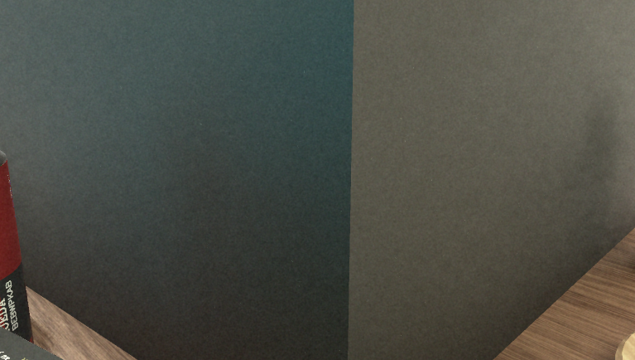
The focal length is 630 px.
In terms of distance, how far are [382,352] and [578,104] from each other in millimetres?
206

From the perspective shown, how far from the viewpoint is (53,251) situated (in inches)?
15.29

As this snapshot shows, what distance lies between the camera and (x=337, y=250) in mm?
226

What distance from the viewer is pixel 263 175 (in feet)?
0.80

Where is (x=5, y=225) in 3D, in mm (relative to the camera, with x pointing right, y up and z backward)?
(-122, -18, -248)

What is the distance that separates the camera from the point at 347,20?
0.656 ft

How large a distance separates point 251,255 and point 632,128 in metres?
0.34

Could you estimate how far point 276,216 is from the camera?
244 millimetres

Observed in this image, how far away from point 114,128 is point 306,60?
134 mm

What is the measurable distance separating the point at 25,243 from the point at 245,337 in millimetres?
215

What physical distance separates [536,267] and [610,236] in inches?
5.75

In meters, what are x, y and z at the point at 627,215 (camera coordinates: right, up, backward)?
(0.252, -0.029, -0.507)

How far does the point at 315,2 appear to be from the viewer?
0.21 metres

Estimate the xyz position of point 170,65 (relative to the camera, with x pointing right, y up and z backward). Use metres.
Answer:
(-0.063, 0.049, -0.267)

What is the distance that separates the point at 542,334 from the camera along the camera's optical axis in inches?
14.57

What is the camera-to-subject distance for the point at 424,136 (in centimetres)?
24.4

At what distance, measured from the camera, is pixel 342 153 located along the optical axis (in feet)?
0.70
